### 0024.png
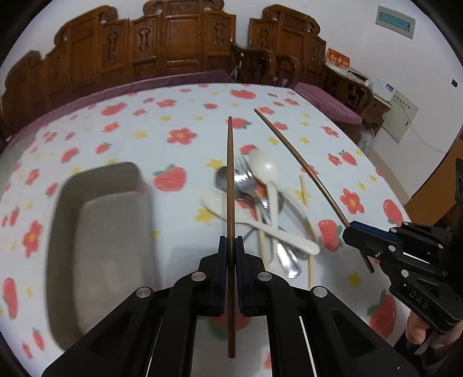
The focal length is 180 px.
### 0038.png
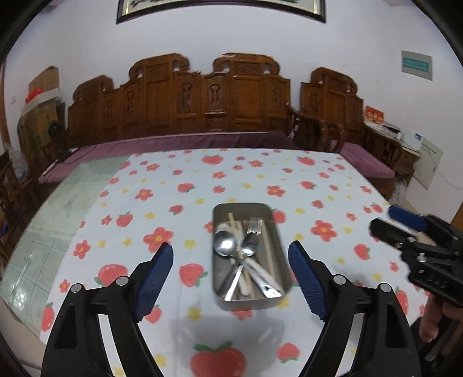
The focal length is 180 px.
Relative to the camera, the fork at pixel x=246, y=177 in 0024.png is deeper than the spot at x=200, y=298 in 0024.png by 0.169 meters.
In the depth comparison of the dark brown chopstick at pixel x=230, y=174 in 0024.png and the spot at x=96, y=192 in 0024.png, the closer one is the dark brown chopstick at pixel x=230, y=174 in 0024.png.
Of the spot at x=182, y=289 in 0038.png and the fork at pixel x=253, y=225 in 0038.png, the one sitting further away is the fork at pixel x=253, y=225 in 0038.png.
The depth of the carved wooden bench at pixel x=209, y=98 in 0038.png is 1.199 meters.
